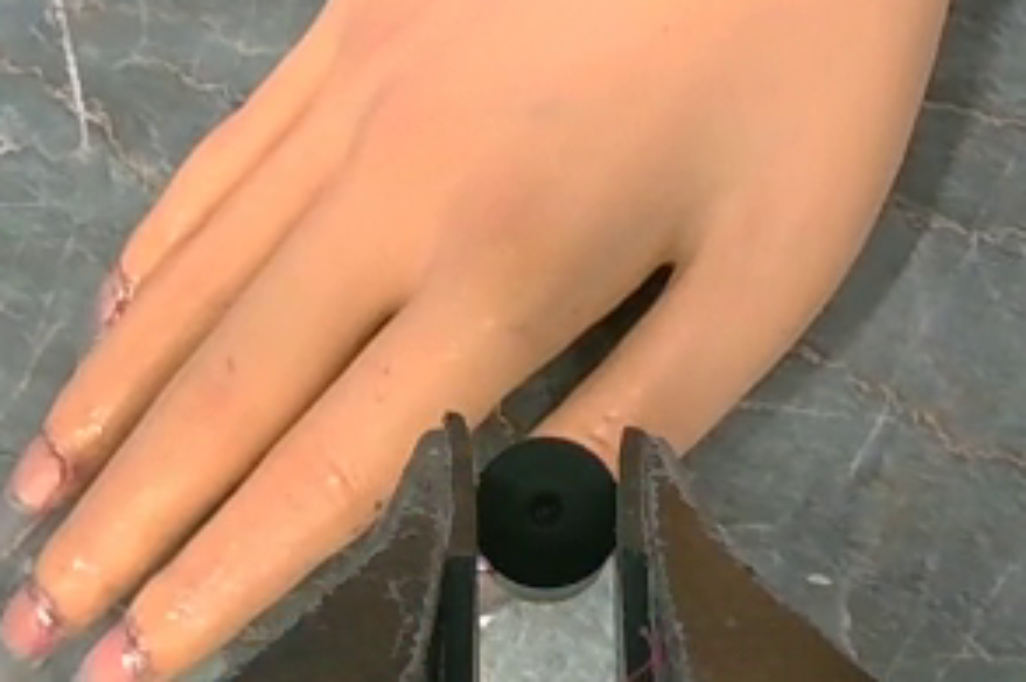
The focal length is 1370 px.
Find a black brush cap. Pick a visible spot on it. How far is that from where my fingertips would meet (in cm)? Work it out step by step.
Where the fingertips would meet: pixel (560, 471), depth ≈ 14.9 cm
Black brush cap: pixel (548, 515), depth ≈ 13.0 cm
Forward = object depth − fingertip depth = 13.0 − 14.9 = -1.9 cm
Right of the fingertips ≈ -0.1 cm
Down from the fingertips ≈ 0.2 cm
Total distance = √(forward² + right² + down²) = √((-1.9)² + (-0.1)² + 0.2²) = 1.9 cm
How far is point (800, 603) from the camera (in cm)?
18.9
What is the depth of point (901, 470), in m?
0.189
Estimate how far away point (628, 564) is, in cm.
10.6
